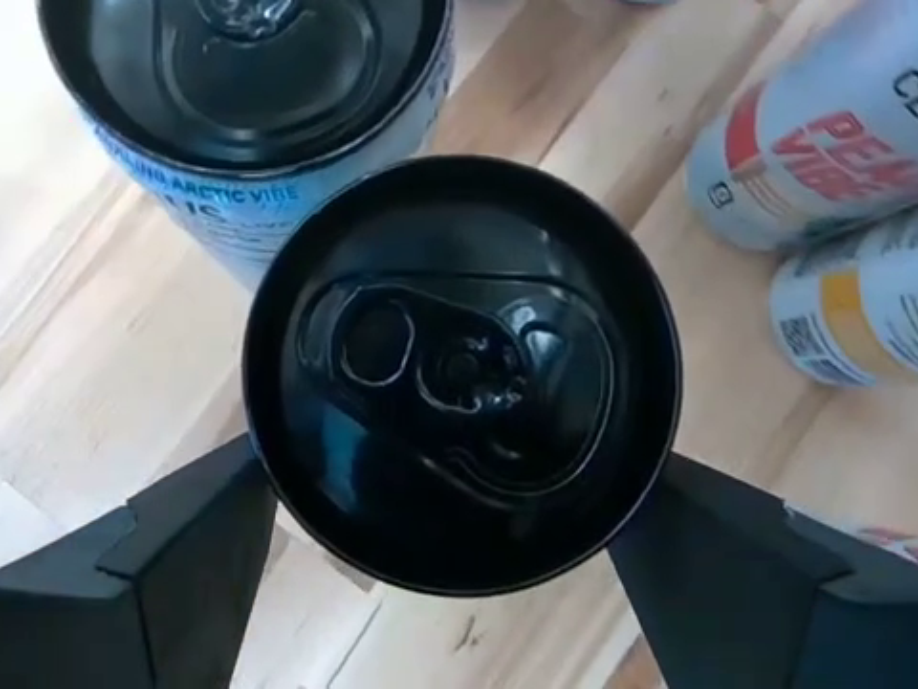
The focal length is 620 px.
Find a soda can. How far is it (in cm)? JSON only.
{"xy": [882, 299], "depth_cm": 18.9}
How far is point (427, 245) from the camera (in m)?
0.094
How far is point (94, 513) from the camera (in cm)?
22.3
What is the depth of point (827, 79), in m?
0.164
